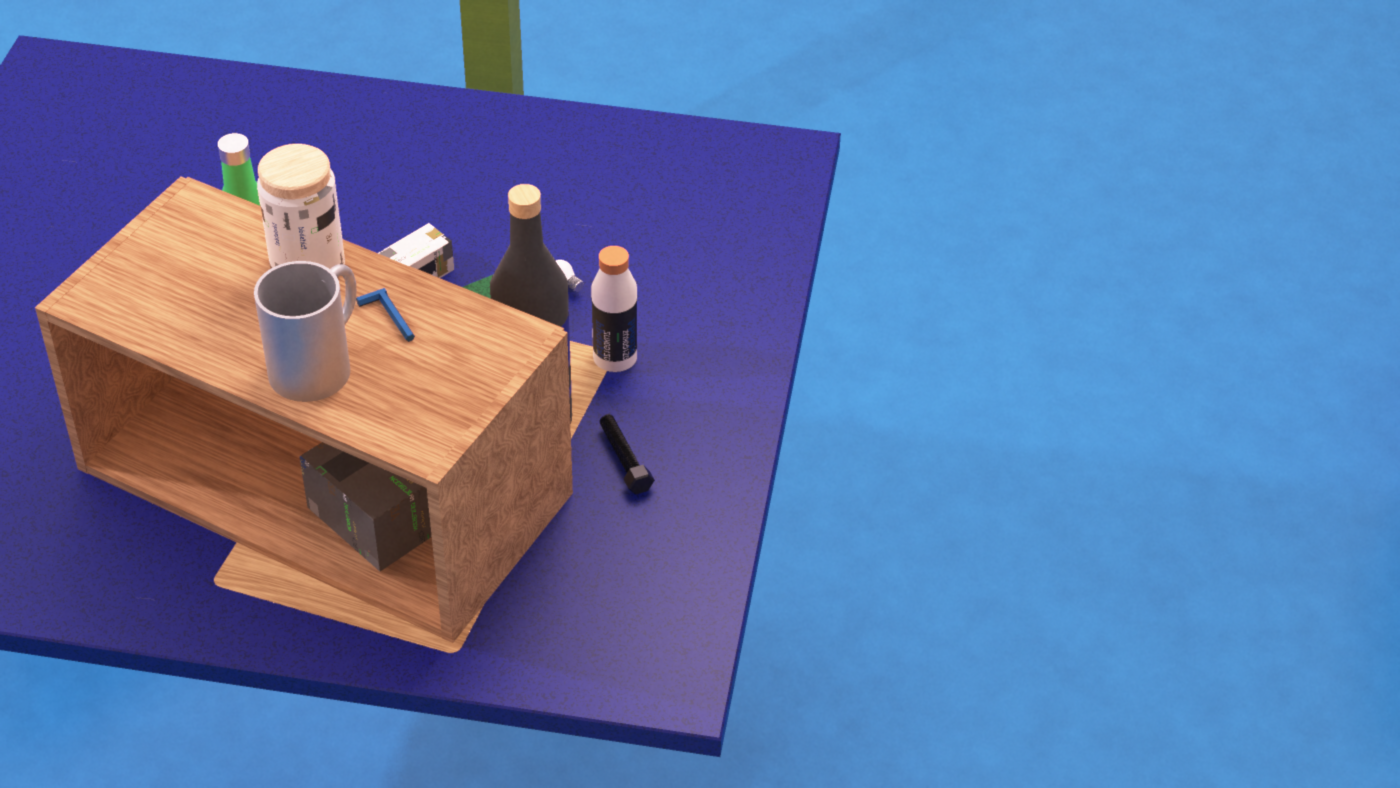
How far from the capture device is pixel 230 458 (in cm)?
227.7

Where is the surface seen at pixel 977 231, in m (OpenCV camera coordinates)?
(0.484, -0.283, 3.952)

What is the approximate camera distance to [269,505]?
2.23 meters

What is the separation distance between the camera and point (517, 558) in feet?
7.22

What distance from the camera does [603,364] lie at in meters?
2.38

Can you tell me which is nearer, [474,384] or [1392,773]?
[474,384]

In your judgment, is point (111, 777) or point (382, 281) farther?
point (111, 777)

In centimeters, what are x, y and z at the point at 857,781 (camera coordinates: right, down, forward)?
(21.8, 53.7, 314.2)

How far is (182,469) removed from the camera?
7.432 feet

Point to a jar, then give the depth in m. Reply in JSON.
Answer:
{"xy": [300, 207], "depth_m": 2.065}

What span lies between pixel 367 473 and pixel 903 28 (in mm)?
2437

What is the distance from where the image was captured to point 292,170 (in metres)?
2.07

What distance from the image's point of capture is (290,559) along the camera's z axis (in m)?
2.19

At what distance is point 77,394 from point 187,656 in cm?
29.2

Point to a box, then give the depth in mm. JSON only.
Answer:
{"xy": [365, 504], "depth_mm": 2136}

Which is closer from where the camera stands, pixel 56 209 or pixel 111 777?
pixel 56 209

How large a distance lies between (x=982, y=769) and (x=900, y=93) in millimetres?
1516

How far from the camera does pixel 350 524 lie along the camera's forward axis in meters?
2.17

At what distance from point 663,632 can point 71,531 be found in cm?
59.3
